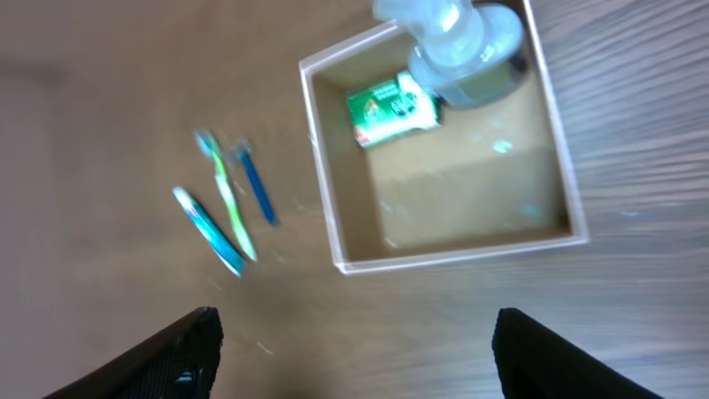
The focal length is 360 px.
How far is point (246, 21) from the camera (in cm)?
49.1
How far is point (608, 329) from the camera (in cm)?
30.7
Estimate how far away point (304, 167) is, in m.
0.45
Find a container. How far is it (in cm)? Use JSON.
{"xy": [456, 195], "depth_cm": 36.2}
